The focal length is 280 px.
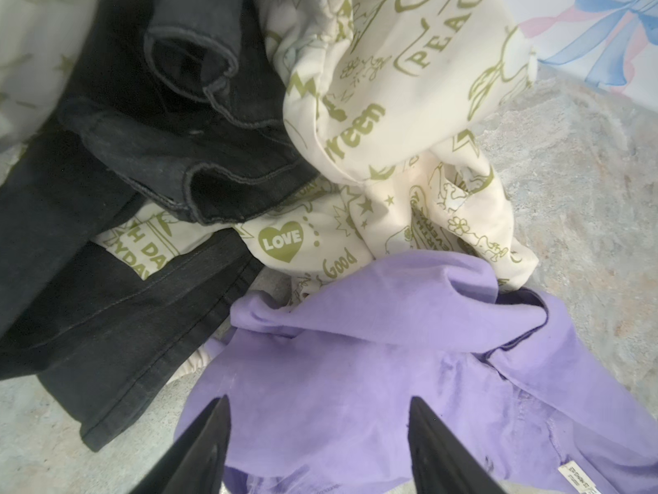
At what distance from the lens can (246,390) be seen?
141 mm

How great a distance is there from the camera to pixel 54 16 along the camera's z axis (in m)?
0.083

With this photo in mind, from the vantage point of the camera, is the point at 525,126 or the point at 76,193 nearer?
the point at 76,193

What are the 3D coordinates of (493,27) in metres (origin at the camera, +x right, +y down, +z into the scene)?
(0.065, -0.081, 0.114)

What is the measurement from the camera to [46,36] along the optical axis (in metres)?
0.084

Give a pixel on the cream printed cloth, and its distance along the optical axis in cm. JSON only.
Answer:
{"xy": [398, 127], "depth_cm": 11.9}

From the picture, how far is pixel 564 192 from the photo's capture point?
1.125ft

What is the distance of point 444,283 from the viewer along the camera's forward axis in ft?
0.517

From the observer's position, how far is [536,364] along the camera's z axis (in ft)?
0.839

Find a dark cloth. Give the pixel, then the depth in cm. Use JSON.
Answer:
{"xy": [78, 300], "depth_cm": 16.1}

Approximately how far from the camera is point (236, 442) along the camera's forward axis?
0.419ft

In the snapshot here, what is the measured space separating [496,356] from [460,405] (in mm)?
63

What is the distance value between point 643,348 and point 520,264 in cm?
26.9

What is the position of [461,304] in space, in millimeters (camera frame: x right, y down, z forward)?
(75, 31, 160)

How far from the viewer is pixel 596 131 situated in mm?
371

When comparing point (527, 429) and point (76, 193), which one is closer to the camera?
point (76, 193)

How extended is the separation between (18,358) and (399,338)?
0.202 meters

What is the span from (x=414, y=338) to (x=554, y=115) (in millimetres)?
371
